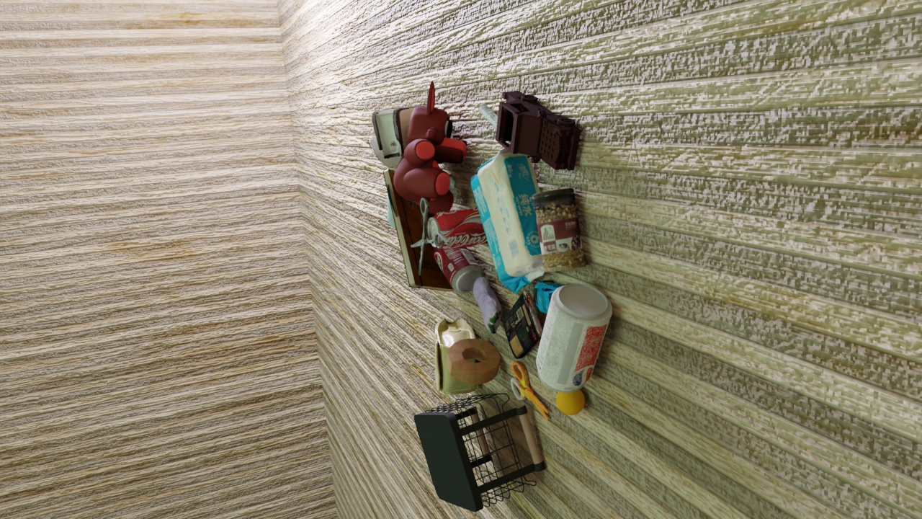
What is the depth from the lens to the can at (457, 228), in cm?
112.5
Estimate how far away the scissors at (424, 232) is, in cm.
111.0
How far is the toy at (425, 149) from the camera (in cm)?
117.6
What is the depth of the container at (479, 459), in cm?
116.7
